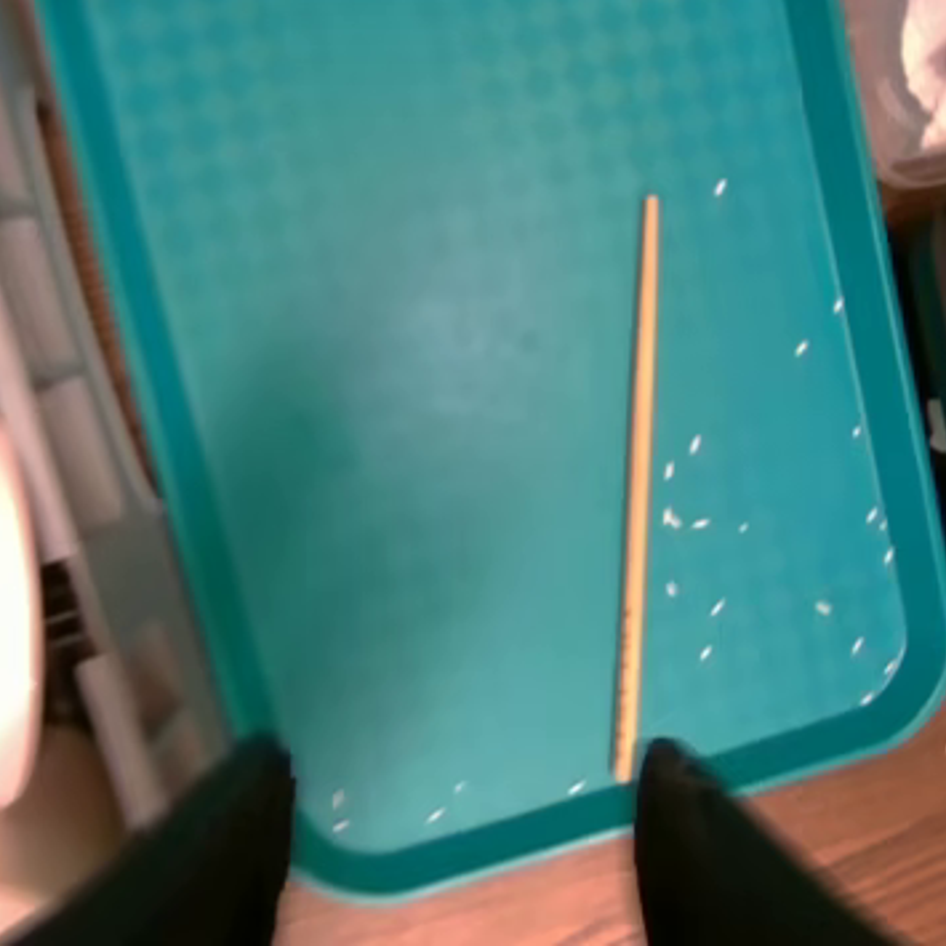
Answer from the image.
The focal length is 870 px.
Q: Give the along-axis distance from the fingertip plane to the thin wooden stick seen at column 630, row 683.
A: Approx. 21.8 cm.
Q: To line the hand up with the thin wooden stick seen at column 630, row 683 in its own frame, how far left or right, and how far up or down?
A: 7.0 cm to the right, then 17.0 cm down.
